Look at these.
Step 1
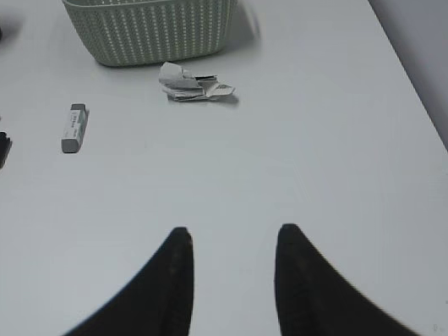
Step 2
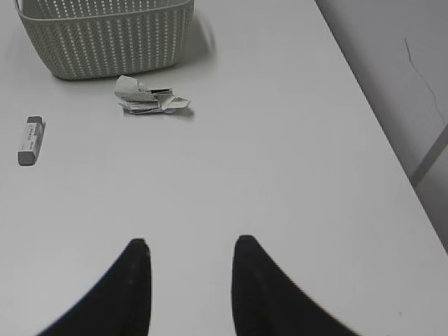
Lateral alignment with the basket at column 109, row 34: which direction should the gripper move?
left
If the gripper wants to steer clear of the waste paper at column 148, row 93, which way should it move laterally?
right
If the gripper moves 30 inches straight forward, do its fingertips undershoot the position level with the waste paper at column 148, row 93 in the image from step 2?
No
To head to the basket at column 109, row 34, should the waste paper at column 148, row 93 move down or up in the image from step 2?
up
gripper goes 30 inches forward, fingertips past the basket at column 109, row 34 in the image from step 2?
Yes
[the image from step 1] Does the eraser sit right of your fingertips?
No
